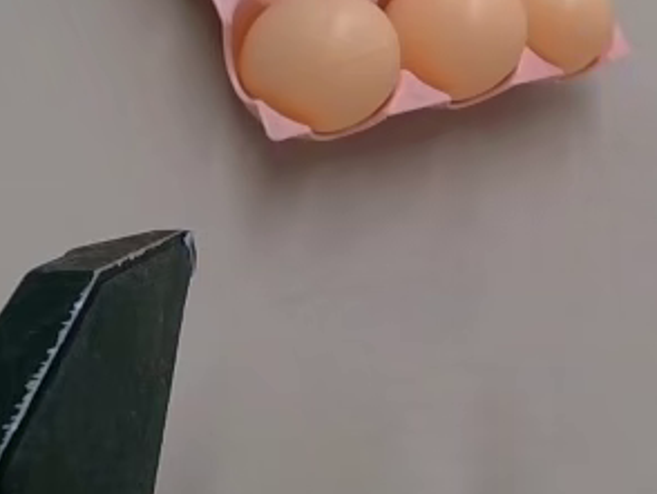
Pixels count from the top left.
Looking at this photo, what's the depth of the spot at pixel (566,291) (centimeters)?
around 26.4 centimeters

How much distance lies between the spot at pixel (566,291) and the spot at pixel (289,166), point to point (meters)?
around 0.091 meters

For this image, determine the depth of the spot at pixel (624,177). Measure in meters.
around 0.295 meters

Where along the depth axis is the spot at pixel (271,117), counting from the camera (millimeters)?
around 234 millimeters

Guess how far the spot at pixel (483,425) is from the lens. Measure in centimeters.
around 23.6 centimeters

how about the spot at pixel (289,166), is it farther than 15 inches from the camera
no

